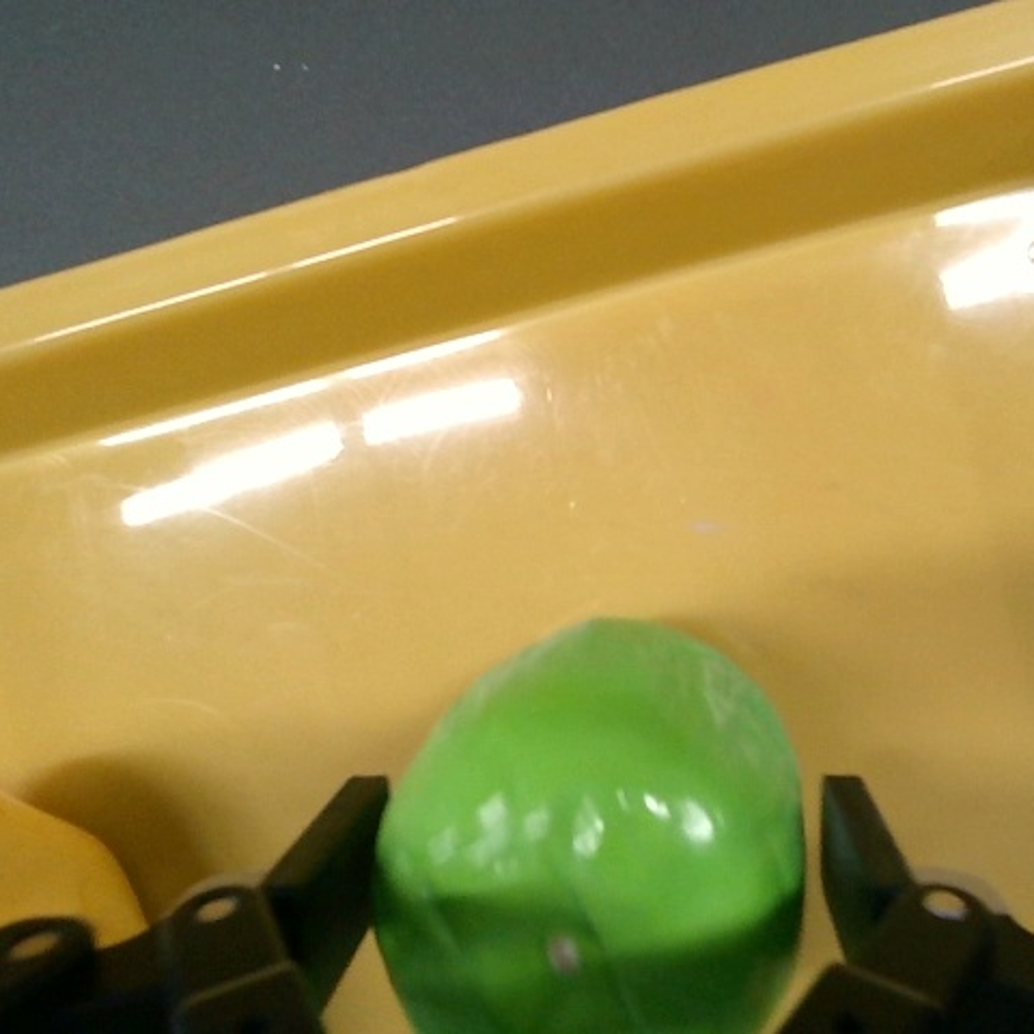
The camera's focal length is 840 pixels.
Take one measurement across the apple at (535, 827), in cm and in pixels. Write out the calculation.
True size ≈ 6.4 cm
Edges: (382, 827), (802, 827)
Size in the image = 802 - 382 = 420 px
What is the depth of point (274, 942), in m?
0.102
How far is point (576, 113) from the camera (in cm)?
17.6
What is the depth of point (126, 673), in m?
0.182
